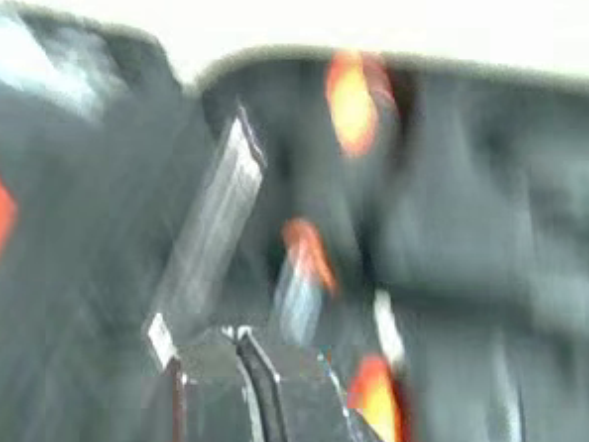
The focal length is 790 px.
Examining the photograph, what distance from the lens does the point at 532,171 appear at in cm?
24.4

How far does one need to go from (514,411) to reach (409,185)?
0.072m

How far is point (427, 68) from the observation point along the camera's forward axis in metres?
0.257

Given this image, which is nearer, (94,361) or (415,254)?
(94,361)

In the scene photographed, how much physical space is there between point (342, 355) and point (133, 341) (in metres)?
0.048

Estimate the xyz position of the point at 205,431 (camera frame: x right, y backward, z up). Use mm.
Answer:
(-8, -65, -18)

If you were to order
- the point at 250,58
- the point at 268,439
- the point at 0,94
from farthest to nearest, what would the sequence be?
the point at 250,58, the point at 0,94, the point at 268,439

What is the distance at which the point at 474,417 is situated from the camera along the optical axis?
7.18 inches

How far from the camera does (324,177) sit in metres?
0.224

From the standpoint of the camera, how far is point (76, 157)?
0.197 m

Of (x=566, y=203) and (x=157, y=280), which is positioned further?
(x=566, y=203)

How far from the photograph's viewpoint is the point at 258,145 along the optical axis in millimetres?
224

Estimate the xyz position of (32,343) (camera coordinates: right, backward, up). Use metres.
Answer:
(-0.053, -0.153, -0.025)

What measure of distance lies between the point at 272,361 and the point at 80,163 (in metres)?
0.132

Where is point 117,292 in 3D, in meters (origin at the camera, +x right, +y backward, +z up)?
(-0.040, -0.175, -0.016)

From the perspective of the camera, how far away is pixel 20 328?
0.155 metres

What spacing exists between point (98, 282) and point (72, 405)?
0.035m

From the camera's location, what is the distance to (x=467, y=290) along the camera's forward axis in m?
0.208

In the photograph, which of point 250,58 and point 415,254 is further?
point 250,58

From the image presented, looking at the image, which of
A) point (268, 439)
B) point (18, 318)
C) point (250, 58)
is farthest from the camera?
point (250, 58)

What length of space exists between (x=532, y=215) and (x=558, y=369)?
0.166ft

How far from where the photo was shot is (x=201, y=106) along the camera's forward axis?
0.228 m

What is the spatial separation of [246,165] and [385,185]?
0.128 ft
